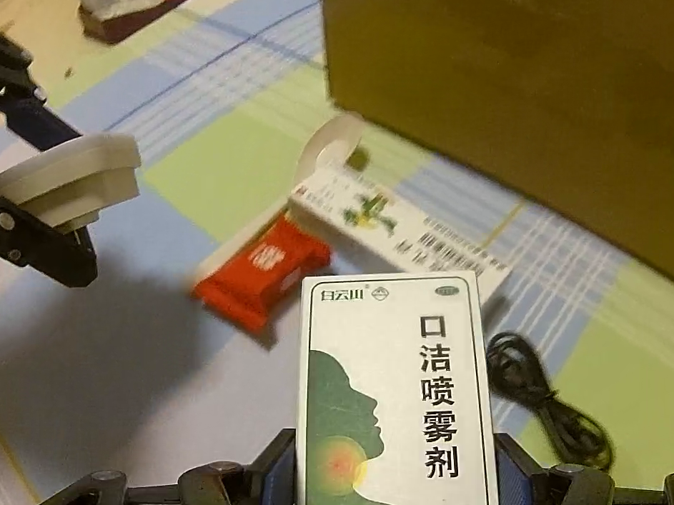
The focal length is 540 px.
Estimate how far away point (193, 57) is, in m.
0.407
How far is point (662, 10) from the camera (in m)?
0.347
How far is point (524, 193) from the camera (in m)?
0.335
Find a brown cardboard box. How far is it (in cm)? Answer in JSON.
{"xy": [628, 87], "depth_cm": 22.7}
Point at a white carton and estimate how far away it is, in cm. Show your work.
Pixel: (397, 493)
Opposite edges: (297, 437), (492, 431)
Apparent size = sqrt((492 - 297)**2 + (437 - 431)**2) = 195 px
Actual size ~ 4.9 cm
Depth = focal length * actual size / apparent size = 540 * 4.9 / 195 = 13.6 cm
